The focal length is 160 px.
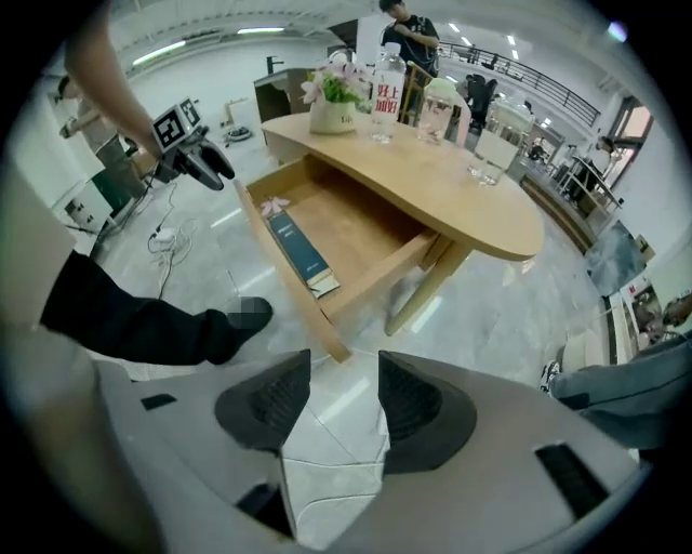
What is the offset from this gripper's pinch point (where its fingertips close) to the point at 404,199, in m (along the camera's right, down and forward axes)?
(0.077, -0.137, 0.071)

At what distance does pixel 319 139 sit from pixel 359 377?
0.65 metres

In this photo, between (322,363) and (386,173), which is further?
(322,363)

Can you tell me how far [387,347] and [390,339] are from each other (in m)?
0.03

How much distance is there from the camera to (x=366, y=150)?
10.45 inches

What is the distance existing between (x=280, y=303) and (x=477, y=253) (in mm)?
984

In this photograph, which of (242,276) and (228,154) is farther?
(228,154)

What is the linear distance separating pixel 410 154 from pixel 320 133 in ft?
0.73

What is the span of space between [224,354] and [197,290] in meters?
0.36

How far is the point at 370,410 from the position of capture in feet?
1.30

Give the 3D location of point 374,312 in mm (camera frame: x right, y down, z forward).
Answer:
(101, 147, 562)

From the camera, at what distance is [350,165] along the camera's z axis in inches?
8.80

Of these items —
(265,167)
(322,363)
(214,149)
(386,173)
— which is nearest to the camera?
(386,173)

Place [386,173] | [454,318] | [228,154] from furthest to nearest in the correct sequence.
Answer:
[228,154]
[454,318]
[386,173]

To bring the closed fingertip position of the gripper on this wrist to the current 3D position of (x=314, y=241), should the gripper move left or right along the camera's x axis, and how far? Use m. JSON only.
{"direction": "left", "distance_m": 0.051}

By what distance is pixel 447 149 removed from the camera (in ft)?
1.13

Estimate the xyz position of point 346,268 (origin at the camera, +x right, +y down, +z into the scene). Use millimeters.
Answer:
(1, -3, 256)

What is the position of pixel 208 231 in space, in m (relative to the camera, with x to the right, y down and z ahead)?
(-0.784, -0.226, 0.747)

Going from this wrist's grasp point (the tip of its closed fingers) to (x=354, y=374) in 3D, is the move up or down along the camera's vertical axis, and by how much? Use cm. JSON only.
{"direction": "down", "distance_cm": 27.0}

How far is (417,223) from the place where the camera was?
299mm

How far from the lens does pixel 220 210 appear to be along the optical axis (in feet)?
2.76

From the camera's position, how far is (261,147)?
1.49m

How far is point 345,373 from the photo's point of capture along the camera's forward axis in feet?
1.49

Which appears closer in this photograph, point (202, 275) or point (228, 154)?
point (202, 275)

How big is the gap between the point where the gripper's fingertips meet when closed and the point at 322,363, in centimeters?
43.8

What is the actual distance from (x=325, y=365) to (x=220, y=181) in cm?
54.9

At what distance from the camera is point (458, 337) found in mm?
515
